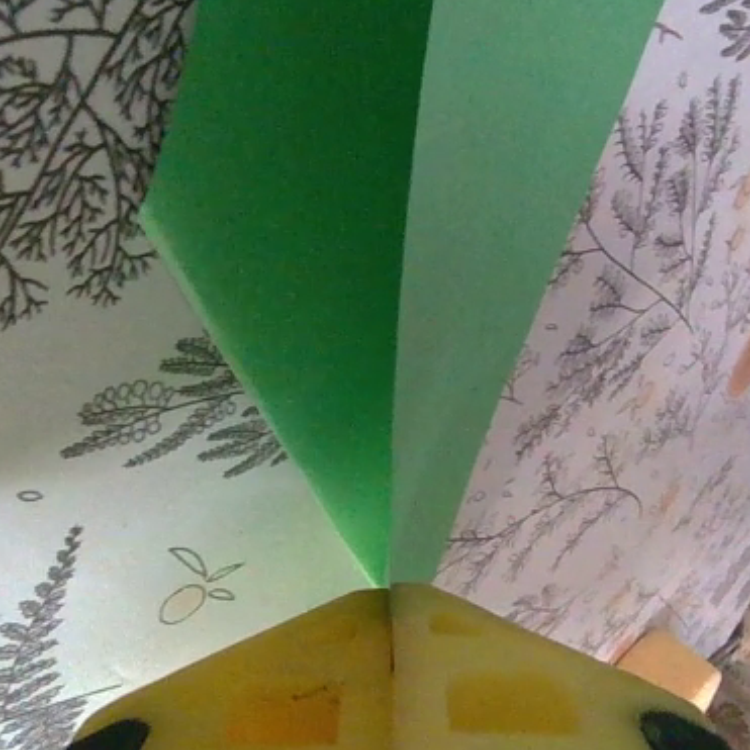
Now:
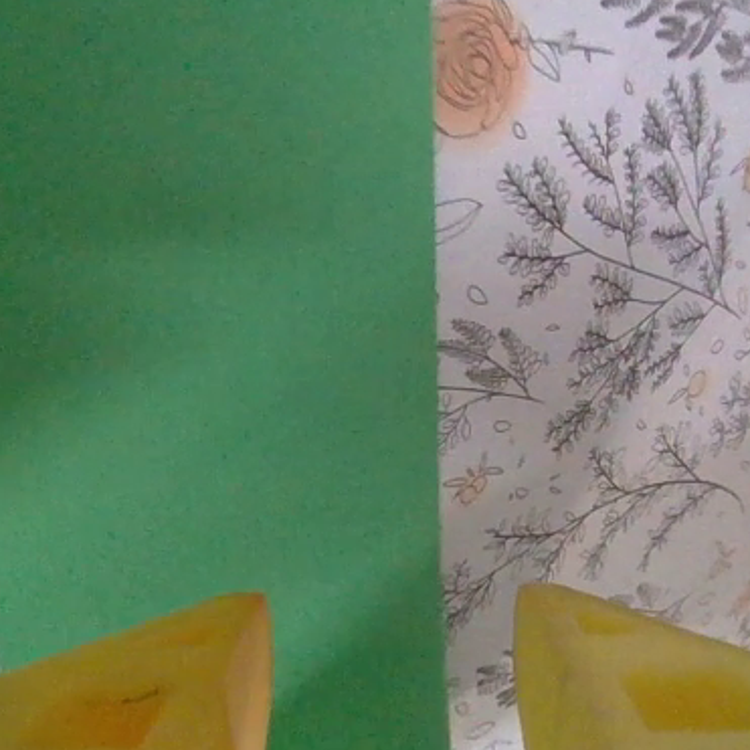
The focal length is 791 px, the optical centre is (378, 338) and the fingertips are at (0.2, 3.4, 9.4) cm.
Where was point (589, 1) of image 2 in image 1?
out of view
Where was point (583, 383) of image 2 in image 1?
[559, 387]
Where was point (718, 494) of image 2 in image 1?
[628, 500]
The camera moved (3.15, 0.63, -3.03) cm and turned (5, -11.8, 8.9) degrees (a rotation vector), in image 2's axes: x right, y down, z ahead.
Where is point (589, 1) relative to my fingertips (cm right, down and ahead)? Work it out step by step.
Match in image 1: out of view, so can't triangulate
Estimated depth ≈ 17.3 cm
Right of the camera = (x - centre x) * depth / focal length = (589 - 378) * 17.3 / 791 = 4.6 cm
Down from the camera = (y - centre y) * depth / focal length = (1 - 338) * 17.3 / 791 = -7.4 cm
From the fingertips = (right, down, depth) - fingertips = (4.6, -7.4, 17.3) - (0.2, 3.4, 9.4) = (4.4, -10.8, 7.9) cm
Between the fingers? no
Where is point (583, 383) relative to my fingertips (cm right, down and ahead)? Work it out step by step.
Match in image 1: (559, 387)
Lens distortion: small
Without the rotation = (559, 387) rotated by (-5, 11.8, -8.9) degrees = (755, 419)
Shift in x = 755 - 583 = 172 px
Pixels from centre = 755 - 378 = 377 px
Depth = (focal length * move right - pixels from centre * move ahead) / shift = (791 * 3.15 - 377 * (-3.03)) / 172 = (2491.65 - (-1142.31)) / 172 = 3633.96 / 172 = 21.1 cm
Right of the camera = (x - centre x) * depth / focal length = (583 - 378) * 21.1 / 791 = 5.5 cm
Down from the camera = (y - centre y) * depth / focal length = (383 - 338) * 21.1 / 791 = 1.2 cm
From the fingertips = (right, down, depth) - fingertips = (5.5, 1.2, 21.1) - (0.2, 3.4, 9.4) = (5.3, -2.2, 11.7) cm
Between the fingers? no
